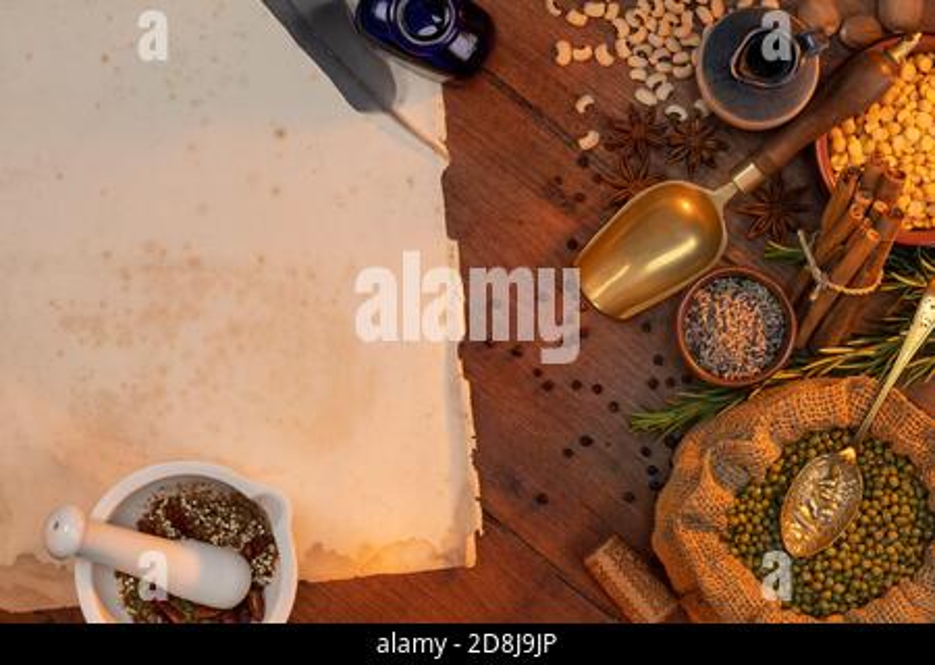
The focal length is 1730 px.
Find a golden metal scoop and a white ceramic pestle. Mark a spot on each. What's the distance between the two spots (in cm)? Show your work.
Golden metal scoop: pixel (697, 215), depth ~ 99.1 cm
White ceramic pestle: pixel (148, 555), depth ~ 89.8 cm
Gap in the image plane ~ 34.9 cm
Depth gap = 99.1 - 89.8 = 9.3 cm
Straight-line distance = sqrt(gap in the image plane**2 + depth gap**2) = sqrt(34.9**2 + 9.3**2) = 36.1 cm
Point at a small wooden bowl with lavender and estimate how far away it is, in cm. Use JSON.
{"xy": [736, 327], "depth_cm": 97.1}
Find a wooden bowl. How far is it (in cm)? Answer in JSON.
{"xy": [782, 350], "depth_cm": 97.0}
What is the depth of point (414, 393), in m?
1.013
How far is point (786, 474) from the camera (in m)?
0.952
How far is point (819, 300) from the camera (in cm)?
95.6
